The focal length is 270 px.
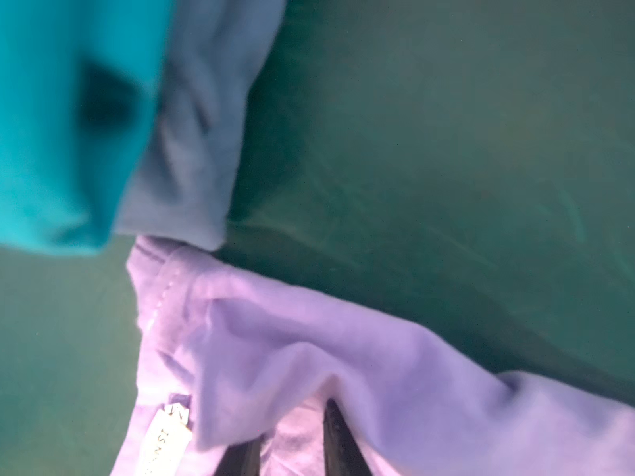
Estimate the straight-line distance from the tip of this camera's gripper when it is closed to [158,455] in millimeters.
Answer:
65

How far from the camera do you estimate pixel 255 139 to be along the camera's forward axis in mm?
87

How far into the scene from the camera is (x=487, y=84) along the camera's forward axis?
0.080 metres

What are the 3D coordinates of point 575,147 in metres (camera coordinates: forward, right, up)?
(0.081, 0.071, 0.023)

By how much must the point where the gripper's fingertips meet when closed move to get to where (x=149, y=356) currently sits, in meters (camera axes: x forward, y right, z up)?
(0.001, -0.054, 0.011)

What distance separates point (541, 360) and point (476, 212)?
0.050 meters

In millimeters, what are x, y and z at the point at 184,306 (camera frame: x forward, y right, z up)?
(88, -46, -22)

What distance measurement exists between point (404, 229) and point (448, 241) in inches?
0.54

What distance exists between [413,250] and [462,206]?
0.061ft

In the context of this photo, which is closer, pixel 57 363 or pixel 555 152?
pixel 555 152

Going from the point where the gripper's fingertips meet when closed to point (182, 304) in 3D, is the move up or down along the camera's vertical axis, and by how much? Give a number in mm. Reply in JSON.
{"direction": "up", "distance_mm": 31}

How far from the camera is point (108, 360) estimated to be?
4.13 inches

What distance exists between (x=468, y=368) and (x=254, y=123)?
0.099 meters

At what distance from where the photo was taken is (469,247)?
0.087 meters

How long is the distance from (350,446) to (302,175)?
74 mm

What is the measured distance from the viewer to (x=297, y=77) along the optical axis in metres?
0.083

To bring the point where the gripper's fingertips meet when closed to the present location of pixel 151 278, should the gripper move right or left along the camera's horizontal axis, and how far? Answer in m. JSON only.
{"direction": "left", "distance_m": 0.050}

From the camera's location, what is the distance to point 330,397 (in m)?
0.090

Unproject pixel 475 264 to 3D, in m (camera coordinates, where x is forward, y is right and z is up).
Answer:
(0.088, 0.049, -0.008)

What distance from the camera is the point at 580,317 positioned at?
88 millimetres

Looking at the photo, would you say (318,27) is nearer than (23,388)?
Yes

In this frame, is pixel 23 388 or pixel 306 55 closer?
pixel 306 55

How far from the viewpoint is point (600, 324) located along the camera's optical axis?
0.289 ft

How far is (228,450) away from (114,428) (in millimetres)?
85

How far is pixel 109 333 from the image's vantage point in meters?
0.103
